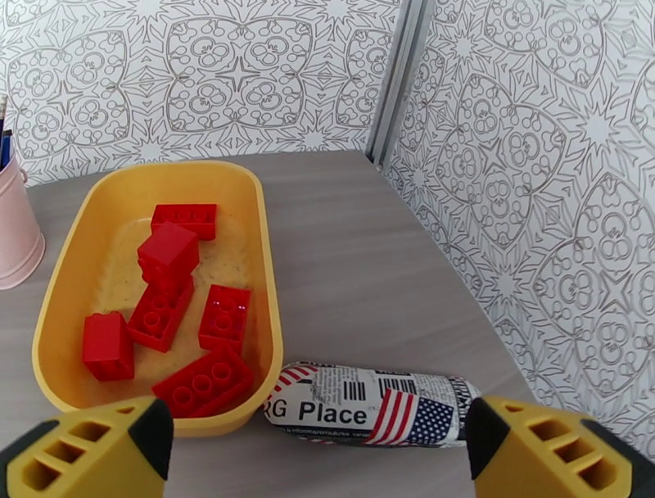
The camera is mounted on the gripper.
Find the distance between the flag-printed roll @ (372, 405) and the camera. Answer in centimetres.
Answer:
It's roughly 19.6 centimetres from the lens.
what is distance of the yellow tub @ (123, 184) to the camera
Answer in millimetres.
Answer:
281 millimetres from the camera.
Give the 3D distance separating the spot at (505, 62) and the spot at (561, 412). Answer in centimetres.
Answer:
Roughly 36.8 centimetres in a straight line.
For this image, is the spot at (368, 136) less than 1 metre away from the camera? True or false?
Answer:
True
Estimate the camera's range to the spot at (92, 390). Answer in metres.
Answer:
I'd estimate 0.184 metres.
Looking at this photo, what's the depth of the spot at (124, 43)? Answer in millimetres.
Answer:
That's 299 millimetres.
